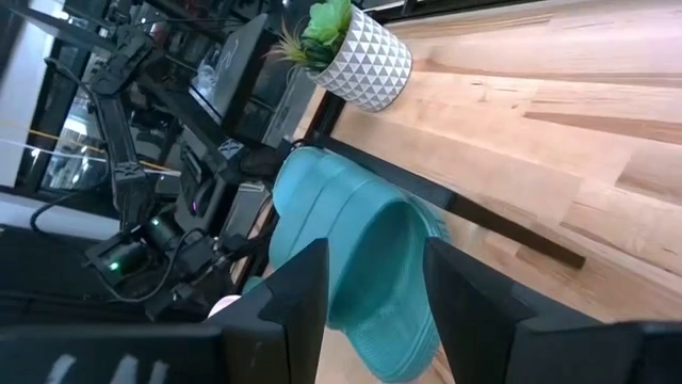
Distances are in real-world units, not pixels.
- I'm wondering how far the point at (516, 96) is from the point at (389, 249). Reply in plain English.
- 27.8 cm or so.
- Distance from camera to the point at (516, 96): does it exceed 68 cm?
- no
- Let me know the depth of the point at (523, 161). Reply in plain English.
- About 35.8 cm from the camera.
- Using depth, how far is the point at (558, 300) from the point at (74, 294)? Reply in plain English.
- Just about 76.5 cm.
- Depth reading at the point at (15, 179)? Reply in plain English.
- I'd estimate 304.8 cm.
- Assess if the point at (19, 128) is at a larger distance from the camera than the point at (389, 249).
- yes
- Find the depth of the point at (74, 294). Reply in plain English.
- Its depth is about 62.5 cm.
